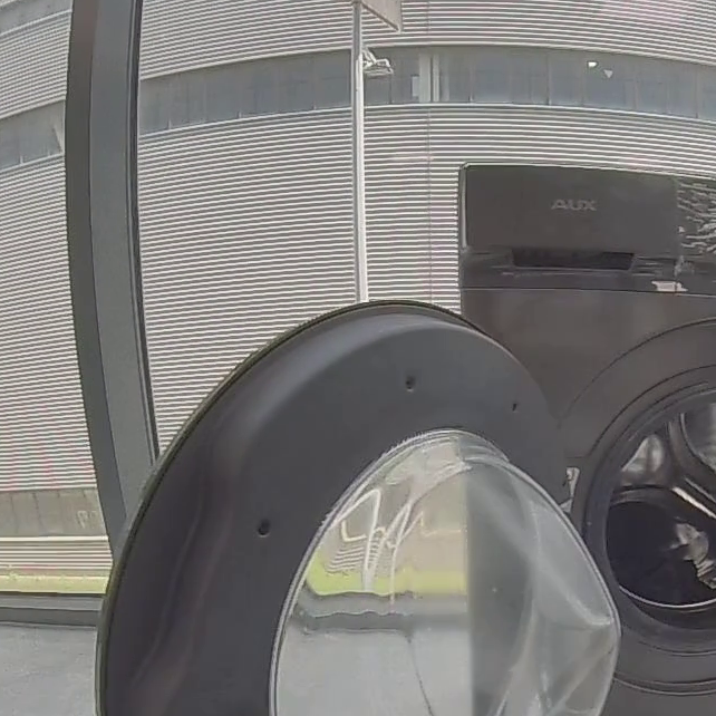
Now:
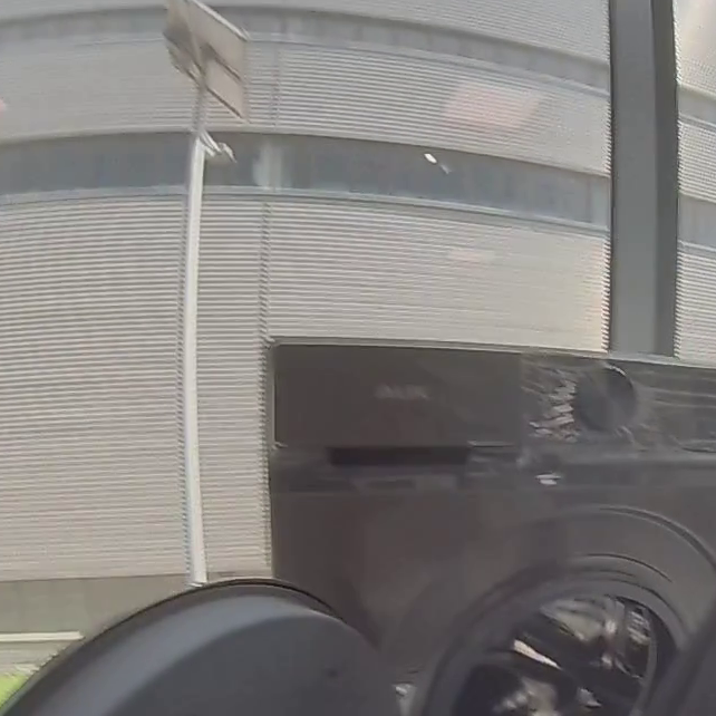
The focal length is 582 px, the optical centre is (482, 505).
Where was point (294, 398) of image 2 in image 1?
[479, 207]
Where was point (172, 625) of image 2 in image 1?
[399, 308]
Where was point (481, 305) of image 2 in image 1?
hidden
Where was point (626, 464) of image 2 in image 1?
out of view
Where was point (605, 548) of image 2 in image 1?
out of view
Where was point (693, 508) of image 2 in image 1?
out of view
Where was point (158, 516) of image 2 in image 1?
hidden
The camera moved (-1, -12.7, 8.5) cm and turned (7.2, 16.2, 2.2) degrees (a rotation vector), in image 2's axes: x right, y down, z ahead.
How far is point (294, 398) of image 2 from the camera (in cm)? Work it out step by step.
Same point in image 1: (479, 207)
Lens distortion: too large to triangulate
Depth ≈ 43.7 cm
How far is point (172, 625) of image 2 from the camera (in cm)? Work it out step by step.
Same point in image 1: (399, 308)
Lens distortion: too large to triangulate
Depth ≈ 23.9 cm
